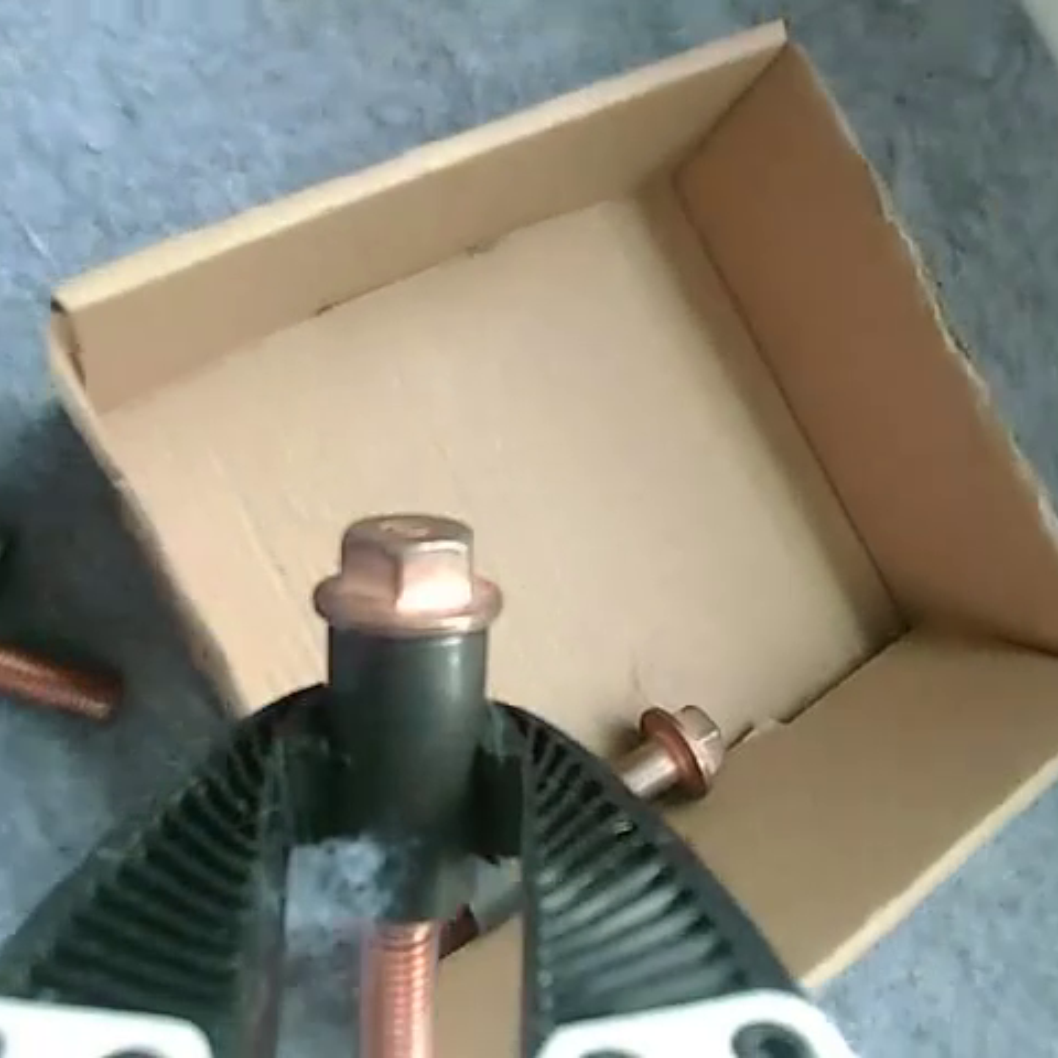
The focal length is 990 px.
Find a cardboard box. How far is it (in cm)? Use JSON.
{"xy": [622, 329], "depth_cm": 23.1}
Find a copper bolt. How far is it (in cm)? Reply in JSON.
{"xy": [402, 953], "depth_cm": 11.7}
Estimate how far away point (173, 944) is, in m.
0.083
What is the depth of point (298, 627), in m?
0.195
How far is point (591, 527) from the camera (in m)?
0.220
